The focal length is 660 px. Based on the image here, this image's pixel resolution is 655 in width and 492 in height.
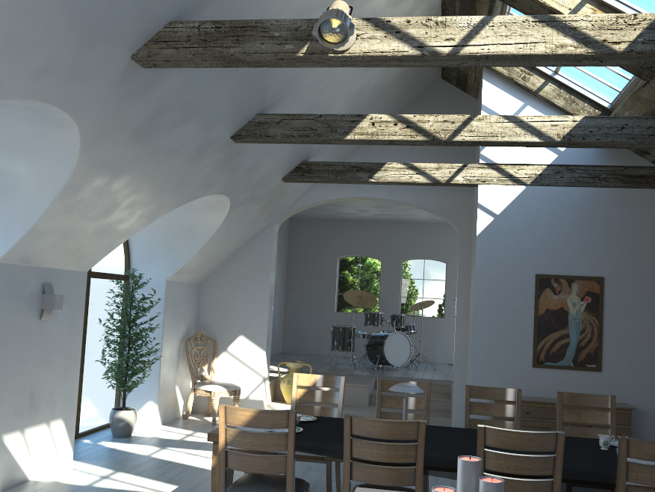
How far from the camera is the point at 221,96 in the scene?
5395mm

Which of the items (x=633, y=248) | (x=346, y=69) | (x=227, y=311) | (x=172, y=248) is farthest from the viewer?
(x=227, y=311)

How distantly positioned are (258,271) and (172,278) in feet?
4.40

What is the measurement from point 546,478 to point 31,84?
377 centimetres

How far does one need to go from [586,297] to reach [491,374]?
136 centimetres

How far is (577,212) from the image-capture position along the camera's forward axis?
24.4 feet

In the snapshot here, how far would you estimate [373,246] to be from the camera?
14.3 meters

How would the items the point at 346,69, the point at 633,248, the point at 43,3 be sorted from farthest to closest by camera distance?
the point at 633,248 > the point at 346,69 > the point at 43,3

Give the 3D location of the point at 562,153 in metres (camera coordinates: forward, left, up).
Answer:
(7.52, -2.67, 1.05)

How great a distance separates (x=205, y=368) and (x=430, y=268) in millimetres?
6491

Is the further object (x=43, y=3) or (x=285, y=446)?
(x=285, y=446)

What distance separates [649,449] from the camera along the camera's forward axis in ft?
11.3

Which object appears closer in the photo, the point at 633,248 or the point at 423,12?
the point at 423,12

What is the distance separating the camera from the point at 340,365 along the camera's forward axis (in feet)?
39.7

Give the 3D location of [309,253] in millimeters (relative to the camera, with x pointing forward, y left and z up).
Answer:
(14494, 392, -173)

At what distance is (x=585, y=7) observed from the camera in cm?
557

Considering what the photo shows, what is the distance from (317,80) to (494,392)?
10.8ft

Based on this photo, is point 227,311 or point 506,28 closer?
point 506,28

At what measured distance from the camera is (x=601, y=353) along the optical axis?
724cm

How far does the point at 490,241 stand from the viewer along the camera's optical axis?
7.56 meters

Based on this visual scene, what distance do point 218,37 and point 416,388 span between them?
8.65 ft

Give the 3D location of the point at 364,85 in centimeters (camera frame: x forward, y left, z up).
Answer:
(737, -41, 177)

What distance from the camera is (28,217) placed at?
507cm
